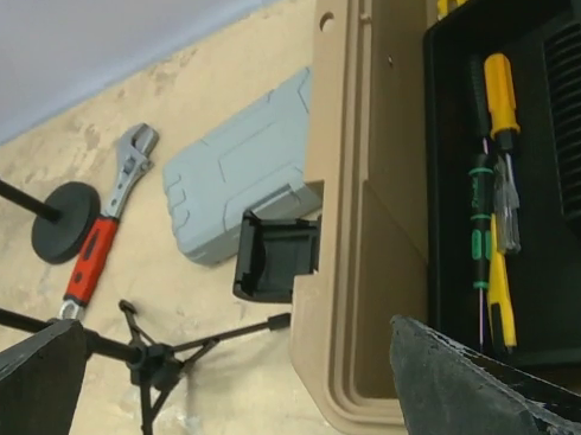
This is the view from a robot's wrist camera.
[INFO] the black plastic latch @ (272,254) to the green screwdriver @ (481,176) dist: 7 inches
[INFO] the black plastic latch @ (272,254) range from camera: 12 inches
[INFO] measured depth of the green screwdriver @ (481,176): 14 inches
